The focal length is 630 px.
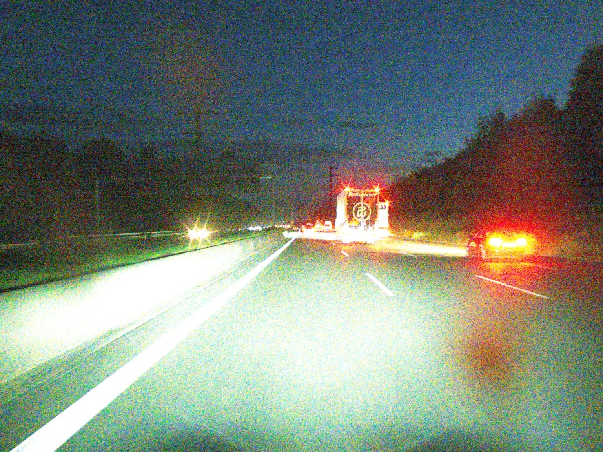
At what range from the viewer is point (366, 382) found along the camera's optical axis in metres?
6.28

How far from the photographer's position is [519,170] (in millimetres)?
69003

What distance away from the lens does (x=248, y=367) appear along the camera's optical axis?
6.92m

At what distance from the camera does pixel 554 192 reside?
53.0 meters

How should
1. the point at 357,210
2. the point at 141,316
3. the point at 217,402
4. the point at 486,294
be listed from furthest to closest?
the point at 357,210
the point at 486,294
the point at 141,316
the point at 217,402

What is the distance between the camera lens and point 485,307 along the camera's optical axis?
40.6 feet

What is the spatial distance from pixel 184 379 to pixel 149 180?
7430 cm

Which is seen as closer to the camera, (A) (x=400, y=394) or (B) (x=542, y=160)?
(A) (x=400, y=394)

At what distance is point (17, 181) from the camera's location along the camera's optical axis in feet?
206

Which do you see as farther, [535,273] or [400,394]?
[535,273]

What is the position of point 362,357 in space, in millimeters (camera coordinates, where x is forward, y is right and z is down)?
(7515, 725, 1496)

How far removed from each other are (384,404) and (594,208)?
43.9 meters

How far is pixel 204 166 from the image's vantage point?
3110 inches

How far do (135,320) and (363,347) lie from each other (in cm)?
418

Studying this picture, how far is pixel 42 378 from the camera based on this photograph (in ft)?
21.2

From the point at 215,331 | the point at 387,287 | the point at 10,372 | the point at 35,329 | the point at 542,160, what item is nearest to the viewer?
the point at 10,372

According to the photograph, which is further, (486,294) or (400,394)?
(486,294)

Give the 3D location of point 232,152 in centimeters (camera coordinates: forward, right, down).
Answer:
(7911, -851, -868)

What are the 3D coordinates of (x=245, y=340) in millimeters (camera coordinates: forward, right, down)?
(8500, -754, 1465)

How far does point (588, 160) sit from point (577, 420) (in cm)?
4705

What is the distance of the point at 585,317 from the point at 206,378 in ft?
24.2

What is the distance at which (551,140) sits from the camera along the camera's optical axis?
67.5 m

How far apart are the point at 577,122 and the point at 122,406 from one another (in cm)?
5537
